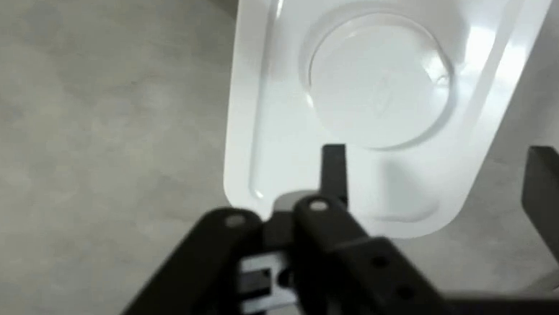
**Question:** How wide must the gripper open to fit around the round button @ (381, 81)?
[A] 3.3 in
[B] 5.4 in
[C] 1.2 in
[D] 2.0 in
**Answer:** D

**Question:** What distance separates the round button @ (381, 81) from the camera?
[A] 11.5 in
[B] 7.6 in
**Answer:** B

